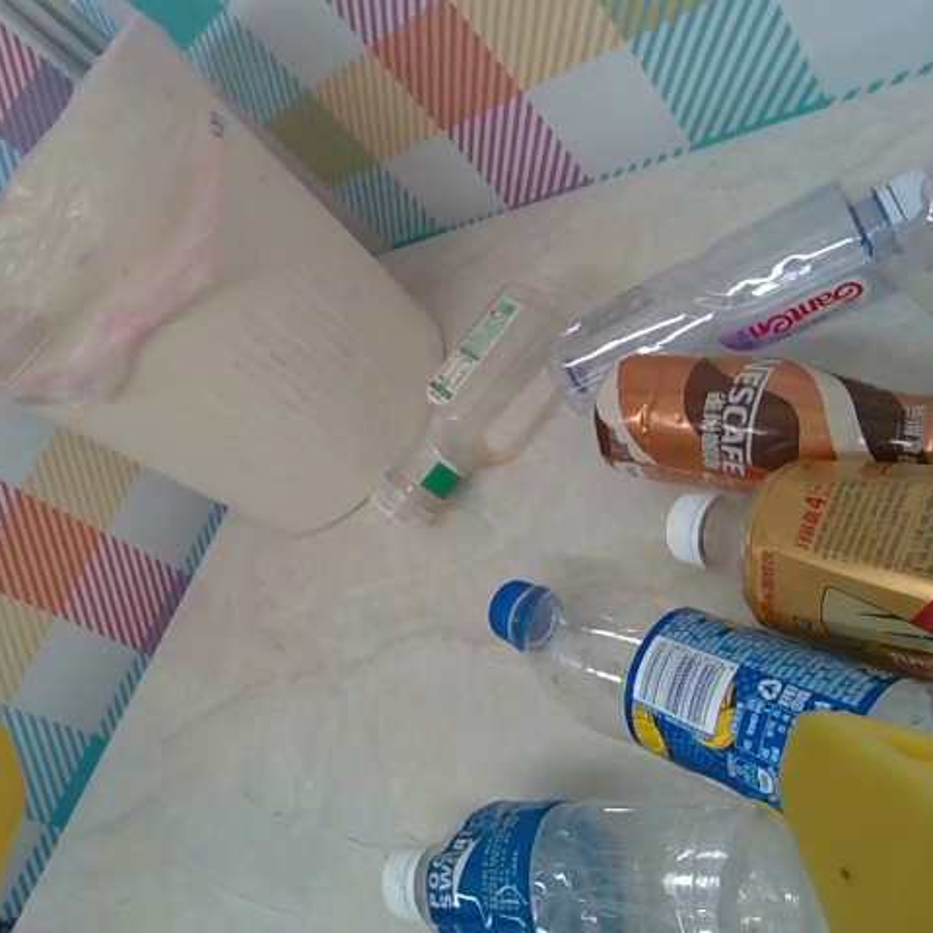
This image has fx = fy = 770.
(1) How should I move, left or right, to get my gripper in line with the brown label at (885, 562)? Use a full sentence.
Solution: In the photo, the brown label at (885, 562) is found to the right of the gripper.
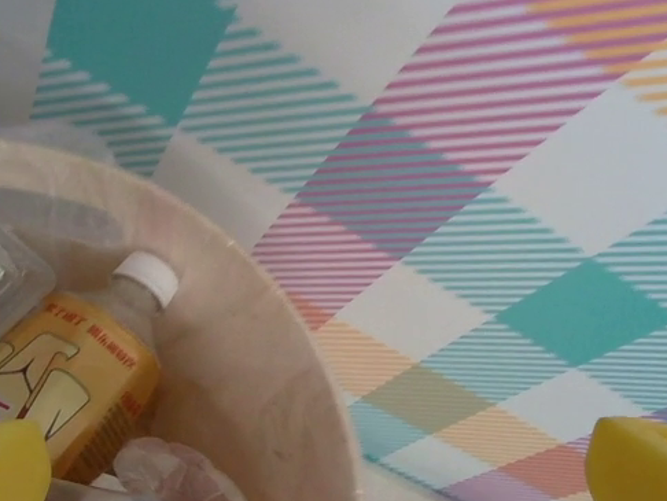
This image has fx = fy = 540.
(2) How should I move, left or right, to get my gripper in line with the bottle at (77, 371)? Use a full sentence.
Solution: In the photo, the bottle at (77, 371) is found to the left of the gripper.
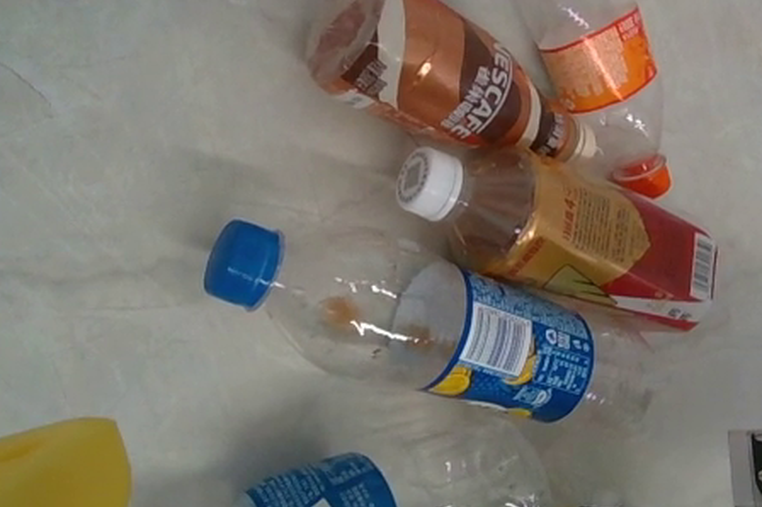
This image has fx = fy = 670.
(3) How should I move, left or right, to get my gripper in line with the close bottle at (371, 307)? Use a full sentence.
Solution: In the photo, the close bottle at (371, 307) is found to the left of the gripper.
